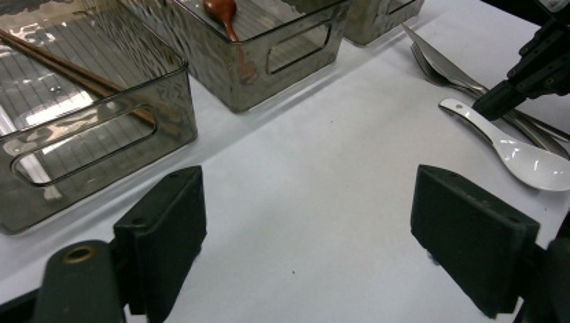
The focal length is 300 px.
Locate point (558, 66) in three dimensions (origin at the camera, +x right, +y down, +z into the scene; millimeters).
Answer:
(230, -80, 249)

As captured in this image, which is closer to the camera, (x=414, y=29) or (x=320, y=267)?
(x=320, y=267)

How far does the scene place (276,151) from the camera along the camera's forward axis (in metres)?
0.263

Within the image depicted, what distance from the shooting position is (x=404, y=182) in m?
0.257

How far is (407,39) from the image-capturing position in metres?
0.396

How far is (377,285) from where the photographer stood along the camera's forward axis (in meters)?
0.204

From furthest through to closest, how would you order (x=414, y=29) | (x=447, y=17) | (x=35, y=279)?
1. (x=447, y=17)
2. (x=414, y=29)
3. (x=35, y=279)

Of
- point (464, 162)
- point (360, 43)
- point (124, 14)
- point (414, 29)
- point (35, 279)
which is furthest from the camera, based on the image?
point (414, 29)

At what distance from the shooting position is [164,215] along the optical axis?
69mm

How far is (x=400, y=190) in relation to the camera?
25.2cm

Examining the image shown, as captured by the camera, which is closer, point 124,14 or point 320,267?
point 320,267

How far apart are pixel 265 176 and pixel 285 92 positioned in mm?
105

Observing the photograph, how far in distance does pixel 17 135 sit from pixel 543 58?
39.7cm

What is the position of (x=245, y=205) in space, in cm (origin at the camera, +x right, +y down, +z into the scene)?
(-3.1, 3.4, 22.9)

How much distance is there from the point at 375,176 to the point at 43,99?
1.008 feet

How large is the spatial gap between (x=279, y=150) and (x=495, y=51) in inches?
13.73

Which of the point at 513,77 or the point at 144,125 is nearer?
the point at 144,125

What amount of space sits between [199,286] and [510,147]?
11.76 inches

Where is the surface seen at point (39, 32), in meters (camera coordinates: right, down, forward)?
(-0.272, -0.143, 0.326)

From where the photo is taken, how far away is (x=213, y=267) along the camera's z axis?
7.86 inches

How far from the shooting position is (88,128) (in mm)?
182

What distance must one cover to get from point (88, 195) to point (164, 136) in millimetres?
68

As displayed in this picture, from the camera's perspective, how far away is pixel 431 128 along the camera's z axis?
300 millimetres
